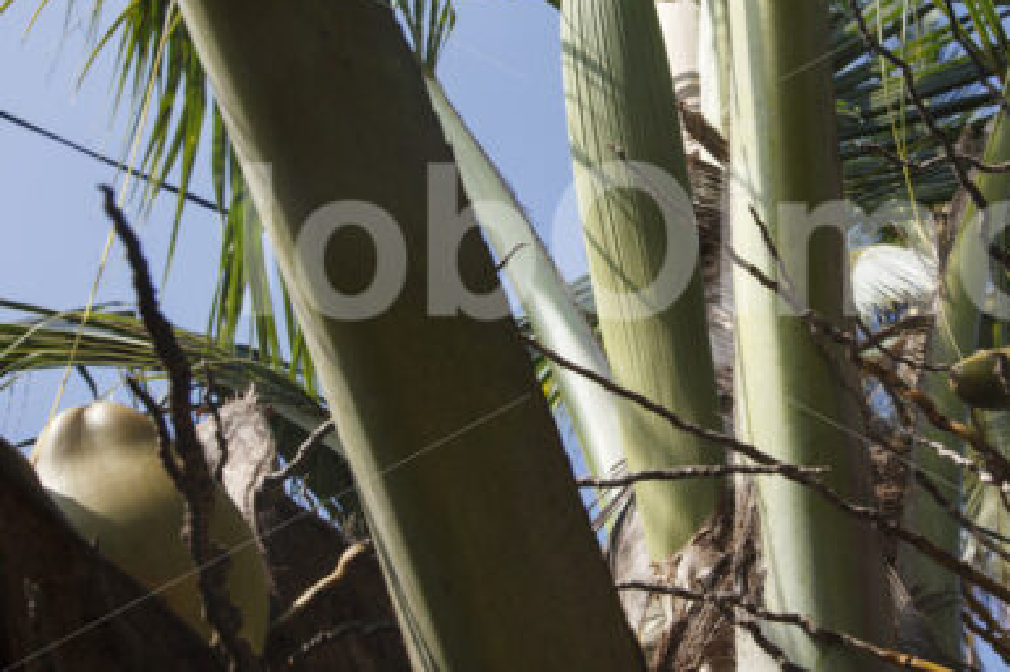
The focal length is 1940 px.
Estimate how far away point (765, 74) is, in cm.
184.2
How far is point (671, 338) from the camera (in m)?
2.062
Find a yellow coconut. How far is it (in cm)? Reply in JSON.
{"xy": [145, 511], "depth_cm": 142.1}
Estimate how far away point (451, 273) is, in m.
1.359
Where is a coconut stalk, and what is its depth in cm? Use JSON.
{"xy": [639, 213], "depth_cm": 213.7}
